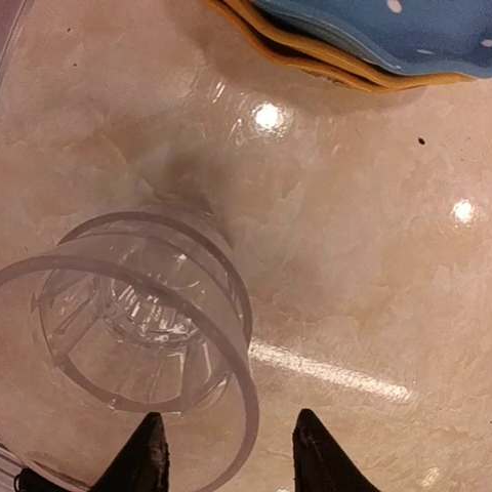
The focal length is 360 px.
How far laterally do the gripper fingers have to travel to be aligned with the blue plate at (405, 36)?
A: left by 0.069 metres
B: right by 0.069 metres
-> B
Operator here: in the gripper camera, should I jog up or down to aim at the blue plate at (405, 36)?
A: up
B: down
-> A
How far must the jaws travel forward to reach the level of the blue plate at (405, 36)?
A: 0.074 metres
B: 0.025 metres
C: 0.043 metres
D: 0.015 metres
-> A
